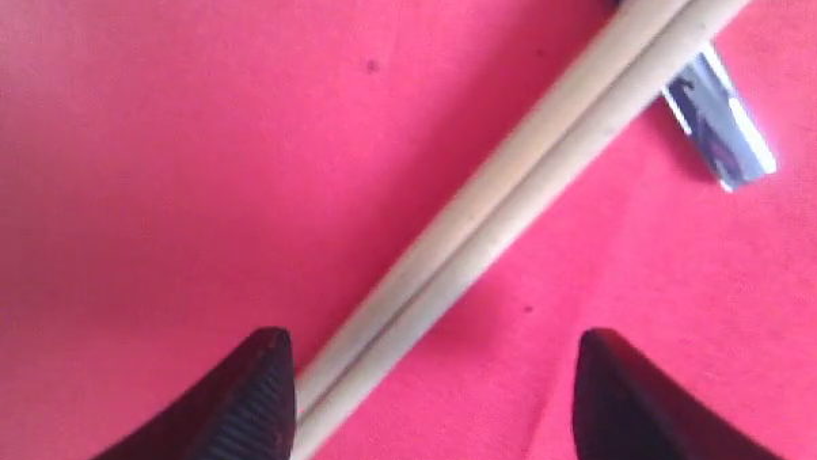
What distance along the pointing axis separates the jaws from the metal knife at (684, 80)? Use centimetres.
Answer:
1.3cm
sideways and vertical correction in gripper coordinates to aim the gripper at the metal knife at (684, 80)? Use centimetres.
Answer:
4.2cm to the right, then 5.1cm up
